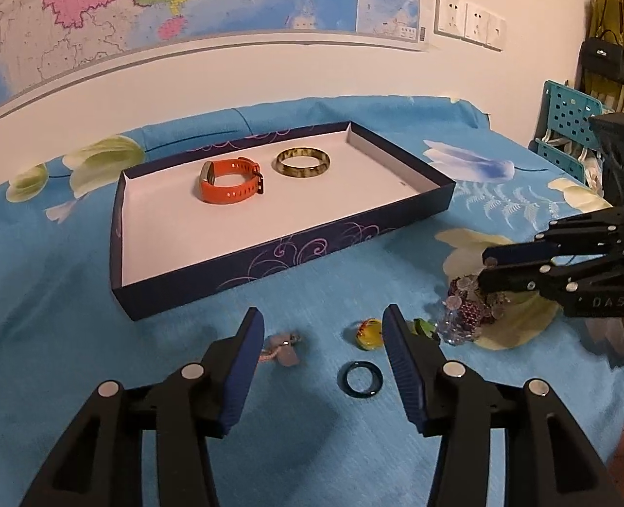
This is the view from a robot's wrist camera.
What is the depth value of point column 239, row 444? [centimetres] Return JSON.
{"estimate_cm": 12.4}

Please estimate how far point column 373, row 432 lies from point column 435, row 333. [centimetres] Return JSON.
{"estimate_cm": 7.1}

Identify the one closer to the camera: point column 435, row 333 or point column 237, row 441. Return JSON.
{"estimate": "point column 237, row 441"}

